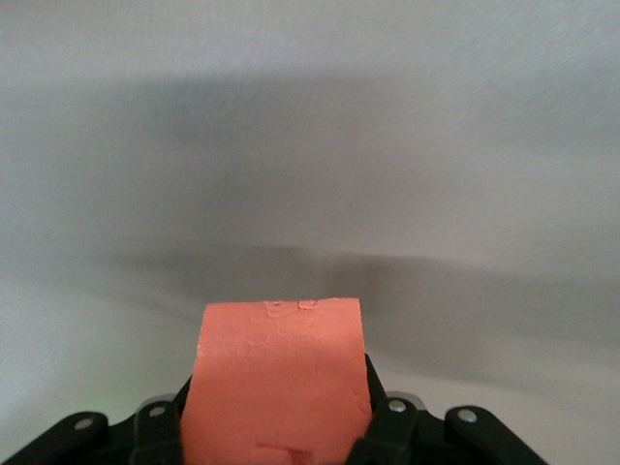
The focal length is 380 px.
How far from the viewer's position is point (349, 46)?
0.162 m

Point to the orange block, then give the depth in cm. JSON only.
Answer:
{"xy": [276, 379], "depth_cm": 11.7}

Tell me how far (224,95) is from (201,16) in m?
0.035

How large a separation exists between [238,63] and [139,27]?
0.177ft

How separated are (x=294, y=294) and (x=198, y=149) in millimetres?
97

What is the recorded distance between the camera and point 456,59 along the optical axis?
0.511 feet

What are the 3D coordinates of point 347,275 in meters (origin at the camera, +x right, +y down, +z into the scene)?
(0.019, 0.023, 0.208)

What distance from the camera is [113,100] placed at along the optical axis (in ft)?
0.650

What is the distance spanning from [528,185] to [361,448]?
0.456 ft

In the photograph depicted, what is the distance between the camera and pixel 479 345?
0.208m

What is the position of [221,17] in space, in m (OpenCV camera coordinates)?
(-0.042, -0.099, 0.170)

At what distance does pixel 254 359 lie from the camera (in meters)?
0.123

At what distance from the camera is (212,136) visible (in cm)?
19.3

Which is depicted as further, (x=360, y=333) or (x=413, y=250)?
(x=413, y=250)

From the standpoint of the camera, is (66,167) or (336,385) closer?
(336,385)

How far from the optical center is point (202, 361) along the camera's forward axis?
123mm

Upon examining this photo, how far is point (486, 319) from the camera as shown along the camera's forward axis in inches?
7.90
